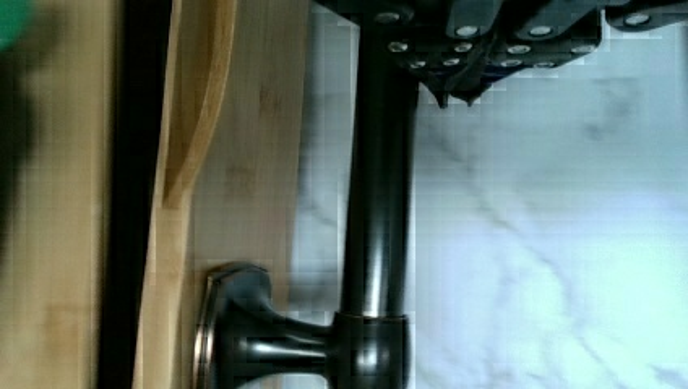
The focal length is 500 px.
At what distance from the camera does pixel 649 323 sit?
0.22m

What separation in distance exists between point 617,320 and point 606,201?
0.05m

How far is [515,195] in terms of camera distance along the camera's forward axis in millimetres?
232

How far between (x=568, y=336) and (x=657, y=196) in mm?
73

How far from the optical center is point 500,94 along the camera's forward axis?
9.35 inches

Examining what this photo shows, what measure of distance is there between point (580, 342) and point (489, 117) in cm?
10.9

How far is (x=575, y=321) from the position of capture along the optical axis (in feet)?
0.73

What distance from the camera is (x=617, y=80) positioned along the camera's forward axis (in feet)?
0.75

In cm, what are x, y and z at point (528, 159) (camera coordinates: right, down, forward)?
(8.2, -1.4, 23.2)

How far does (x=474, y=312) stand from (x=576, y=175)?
77 millimetres

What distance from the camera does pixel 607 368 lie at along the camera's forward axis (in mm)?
218

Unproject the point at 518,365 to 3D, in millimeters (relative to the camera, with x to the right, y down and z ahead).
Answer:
(74, 79, 224)

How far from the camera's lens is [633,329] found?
0.22 metres

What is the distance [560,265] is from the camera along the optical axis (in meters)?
0.23
